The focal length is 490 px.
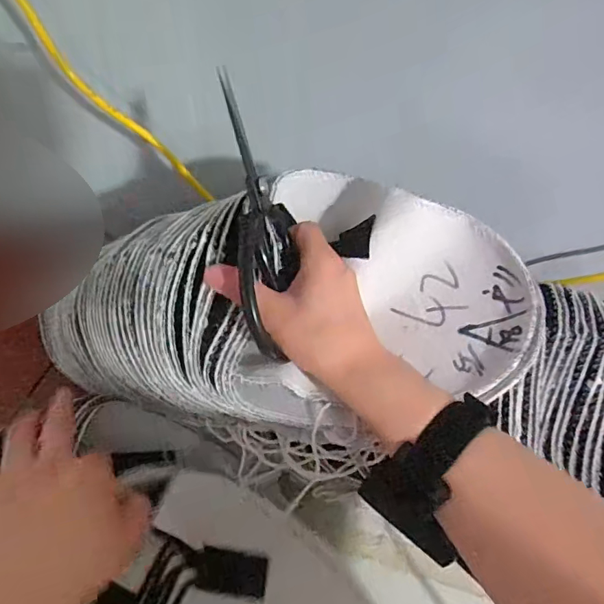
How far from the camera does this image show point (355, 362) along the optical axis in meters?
0.296

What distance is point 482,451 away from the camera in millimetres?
261

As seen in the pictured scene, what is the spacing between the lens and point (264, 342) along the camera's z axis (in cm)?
31.5

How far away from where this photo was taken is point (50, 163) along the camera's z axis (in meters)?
0.605

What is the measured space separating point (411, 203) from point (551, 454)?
0.827ft

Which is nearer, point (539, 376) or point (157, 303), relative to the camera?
point (157, 303)

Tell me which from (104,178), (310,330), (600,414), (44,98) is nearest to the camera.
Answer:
(310,330)

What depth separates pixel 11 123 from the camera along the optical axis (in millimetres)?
579

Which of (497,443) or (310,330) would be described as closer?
(497,443)

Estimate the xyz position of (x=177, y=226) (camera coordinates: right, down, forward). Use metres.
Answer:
(-0.097, -0.059, 0.380)

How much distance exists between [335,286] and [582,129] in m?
0.493

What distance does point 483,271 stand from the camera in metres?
0.350

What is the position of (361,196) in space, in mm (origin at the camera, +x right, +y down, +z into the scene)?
(47, -83, 383)

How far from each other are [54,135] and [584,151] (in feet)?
2.155

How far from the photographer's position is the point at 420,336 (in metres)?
0.368

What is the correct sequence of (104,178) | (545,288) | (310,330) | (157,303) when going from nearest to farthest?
(310,330), (157,303), (545,288), (104,178)

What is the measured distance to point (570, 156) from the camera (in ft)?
2.118

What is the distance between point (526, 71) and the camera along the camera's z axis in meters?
0.658

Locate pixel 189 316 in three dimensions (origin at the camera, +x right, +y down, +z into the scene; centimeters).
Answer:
(-7.8, 1.0, 34.0)

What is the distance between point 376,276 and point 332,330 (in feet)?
0.285

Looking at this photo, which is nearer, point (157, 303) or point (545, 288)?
point (157, 303)

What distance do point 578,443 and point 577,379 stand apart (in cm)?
5.3

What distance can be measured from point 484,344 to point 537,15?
515 millimetres
